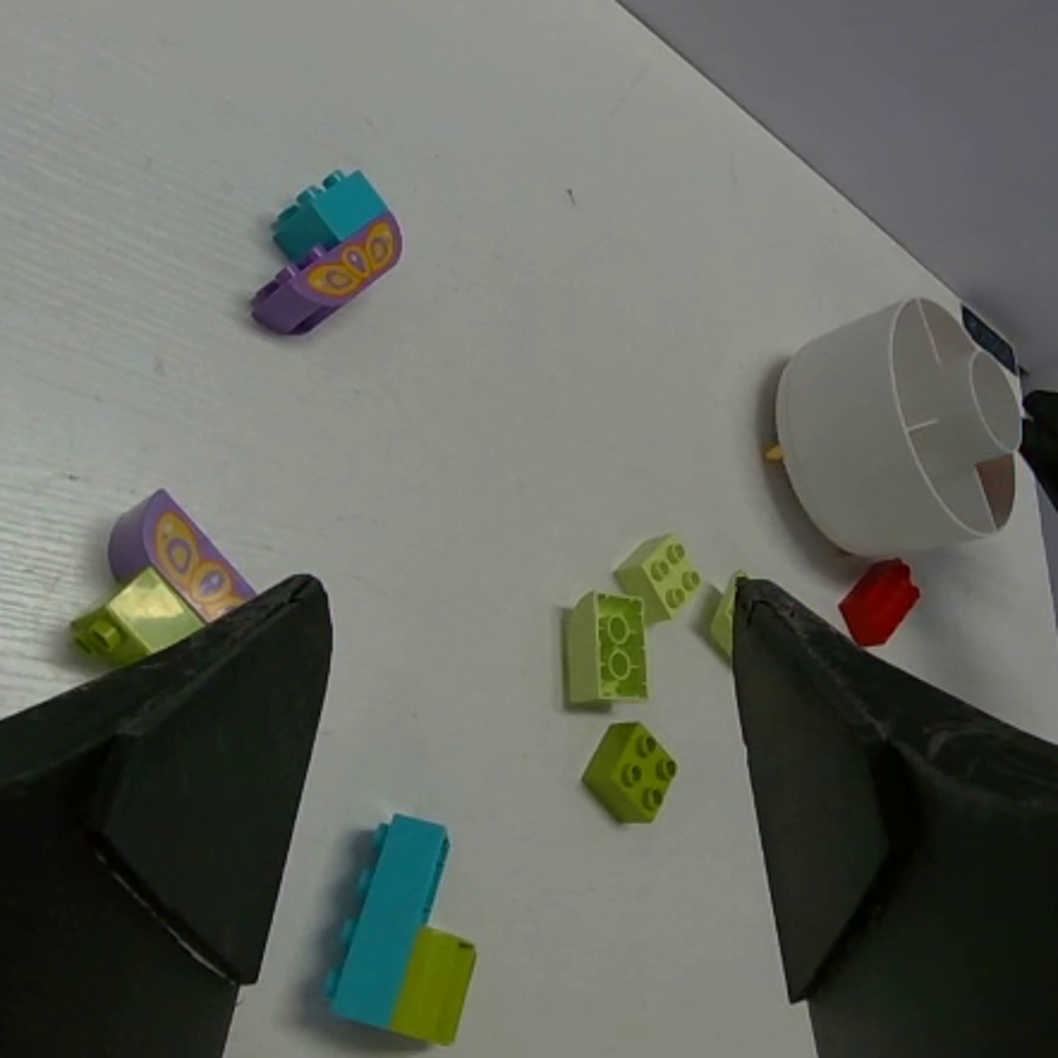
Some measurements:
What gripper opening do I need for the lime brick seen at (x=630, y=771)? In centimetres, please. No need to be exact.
4
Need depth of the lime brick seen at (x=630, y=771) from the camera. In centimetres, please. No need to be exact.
41
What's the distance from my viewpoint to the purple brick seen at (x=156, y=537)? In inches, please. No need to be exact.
11
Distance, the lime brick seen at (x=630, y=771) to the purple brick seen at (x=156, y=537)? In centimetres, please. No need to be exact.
22
